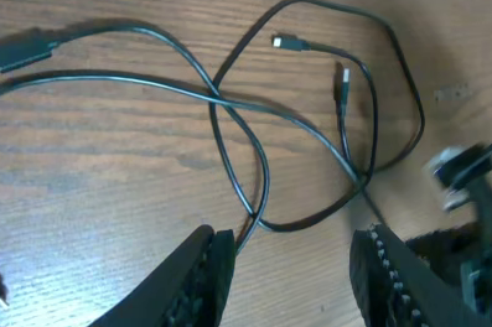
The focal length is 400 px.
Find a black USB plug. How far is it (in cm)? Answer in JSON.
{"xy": [22, 48], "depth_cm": 22.8}
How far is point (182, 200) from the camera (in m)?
0.281
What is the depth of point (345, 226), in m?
0.370
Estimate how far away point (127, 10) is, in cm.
26.7
